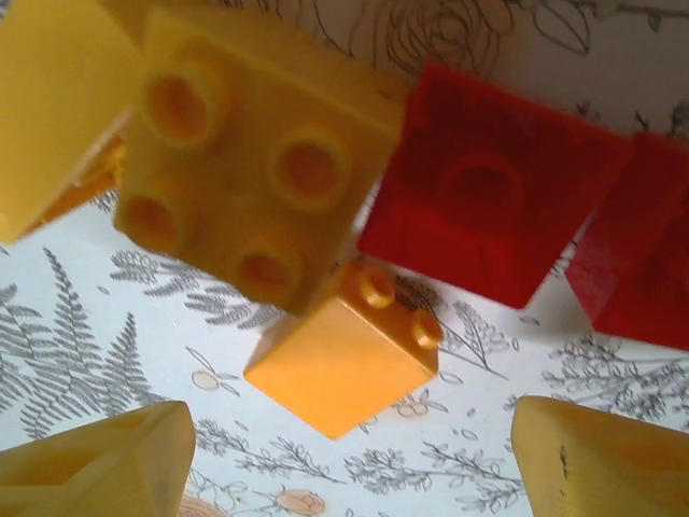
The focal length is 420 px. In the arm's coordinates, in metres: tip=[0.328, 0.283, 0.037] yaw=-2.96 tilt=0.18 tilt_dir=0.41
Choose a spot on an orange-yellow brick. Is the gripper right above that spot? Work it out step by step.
Orange-yellow brick: pixel (360, 350)
Spot straight below the gripper: (359, 388)
Offset right in the image ≈ 0.000 m
Offset up in the image ≈ 0.011 m
Image right, in the arm's axes = (cos(yaw), sin(yaw)) = (cos(-2.96), sin(-2.96)) = (-0.984, -0.181)
Image up, in the arm's axes = (-sin(yaw), cos(yaw)) = (0.181, -0.984)
Move = offset right × image right + offset up × image up = 0.000 × (-0.984, -0.181) + 0.011 × (0.181, -0.984) = (0.002, -0.011) m
New position = tip + move = (0.328, 0.283) + (0.002, -0.011) = (0.330, 0.272) m
Distance to move = √(0.002² + (-0.011)²) = 0.011 m
Lined up (within 0.02 m)? 0.011 < 0.02, so yes
